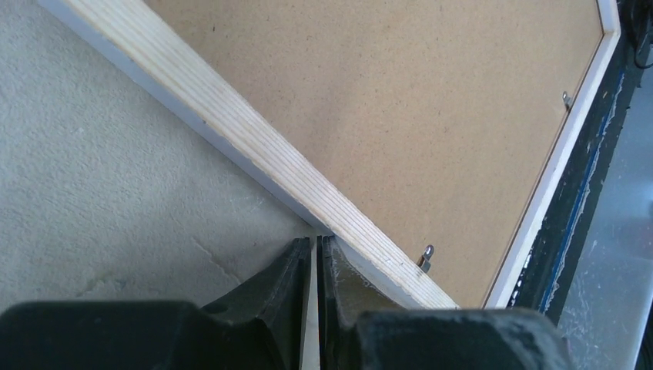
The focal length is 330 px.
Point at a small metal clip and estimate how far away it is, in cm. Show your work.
Location: (423, 264)
Edges: (421, 269), (433, 246)
Apparent size = sqrt((433 - 421)^2 + (269 - 246)^2) = 26 px
True size ≈ 1.6 cm
Depth = focal length * true size / apparent size = 330 * 1.6 / 26 = 20.3 cm
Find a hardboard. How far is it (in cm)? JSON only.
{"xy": [406, 88], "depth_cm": 17.4}
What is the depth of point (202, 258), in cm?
12.5
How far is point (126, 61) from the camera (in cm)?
10.0
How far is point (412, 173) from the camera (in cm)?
18.5
